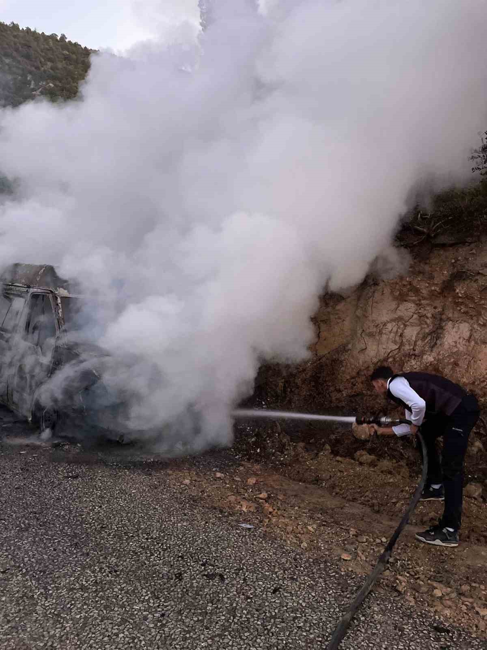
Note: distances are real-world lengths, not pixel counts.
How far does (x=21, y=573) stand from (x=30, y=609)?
35 centimetres

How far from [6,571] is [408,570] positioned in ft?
7.90

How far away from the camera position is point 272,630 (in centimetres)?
234

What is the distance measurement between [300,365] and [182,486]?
2120 mm

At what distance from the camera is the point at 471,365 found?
454 centimetres

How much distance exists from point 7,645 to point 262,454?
285 centimetres

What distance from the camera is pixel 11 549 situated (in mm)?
2957

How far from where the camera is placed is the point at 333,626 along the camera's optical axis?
2.39m

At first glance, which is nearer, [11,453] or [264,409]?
[11,453]

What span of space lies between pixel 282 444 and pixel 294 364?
102 centimetres

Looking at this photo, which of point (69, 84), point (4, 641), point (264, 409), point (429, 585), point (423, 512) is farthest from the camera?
point (69, 84)

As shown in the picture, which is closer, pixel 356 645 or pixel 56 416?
pixel 356 645

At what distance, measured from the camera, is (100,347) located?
4.93 metres

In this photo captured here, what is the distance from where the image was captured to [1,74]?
1548 centimetres

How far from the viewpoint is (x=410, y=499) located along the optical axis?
382 cm

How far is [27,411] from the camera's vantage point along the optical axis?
5.06 meters

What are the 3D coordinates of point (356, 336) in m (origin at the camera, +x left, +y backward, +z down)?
(-1.26, -5.23, 0.13)

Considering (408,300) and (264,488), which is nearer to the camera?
(264,488)

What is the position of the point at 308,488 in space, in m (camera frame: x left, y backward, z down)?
(-0.56, -4.07, 1.41)

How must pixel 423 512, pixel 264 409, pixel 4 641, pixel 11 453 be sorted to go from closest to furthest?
pixel 4 641
pixel 423 512
pixel 11 453
pixel 264 409

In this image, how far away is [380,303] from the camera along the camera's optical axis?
5.11m

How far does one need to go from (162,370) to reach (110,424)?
721mm

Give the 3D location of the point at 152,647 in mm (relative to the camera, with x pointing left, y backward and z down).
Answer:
(426, -2211, 1512)
